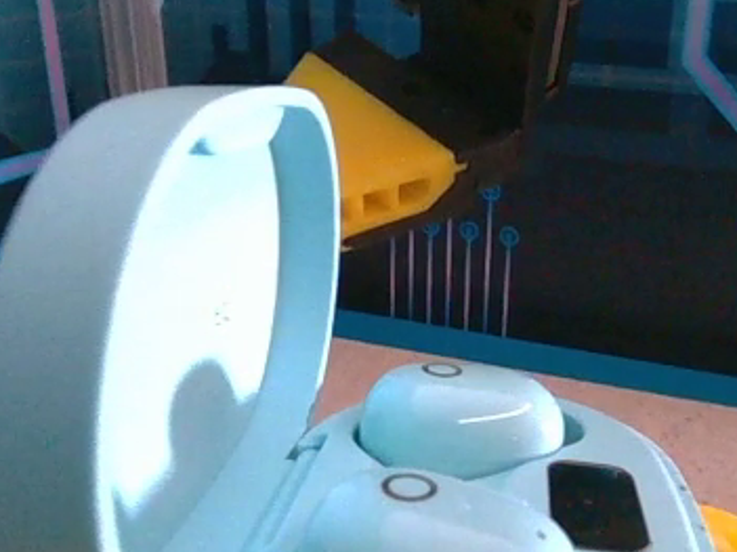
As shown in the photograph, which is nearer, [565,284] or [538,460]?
[538,460]

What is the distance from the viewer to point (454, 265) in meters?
0.734

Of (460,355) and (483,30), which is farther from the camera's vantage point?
(460,355)

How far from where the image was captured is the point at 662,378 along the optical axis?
0.659m

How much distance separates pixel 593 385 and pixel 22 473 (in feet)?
2.055

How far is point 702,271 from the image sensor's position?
2.096 feet

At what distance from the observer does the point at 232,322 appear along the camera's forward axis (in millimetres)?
85

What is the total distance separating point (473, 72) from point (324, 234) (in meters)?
0.134

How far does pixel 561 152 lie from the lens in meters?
0.655

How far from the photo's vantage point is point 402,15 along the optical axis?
673 mm

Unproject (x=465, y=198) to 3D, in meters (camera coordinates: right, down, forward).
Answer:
(0.027, -0.022, 0.227)

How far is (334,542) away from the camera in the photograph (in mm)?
57

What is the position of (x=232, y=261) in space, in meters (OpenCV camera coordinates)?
(-0.013, -0.002, 0.084)

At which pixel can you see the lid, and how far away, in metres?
[152, 383], 0.071 metres

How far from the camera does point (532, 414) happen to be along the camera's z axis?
0.252ft

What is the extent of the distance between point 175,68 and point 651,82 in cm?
43.8

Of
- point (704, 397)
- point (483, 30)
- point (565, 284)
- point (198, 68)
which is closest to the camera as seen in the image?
point (483, 30)

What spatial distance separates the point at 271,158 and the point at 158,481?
0.114 ft
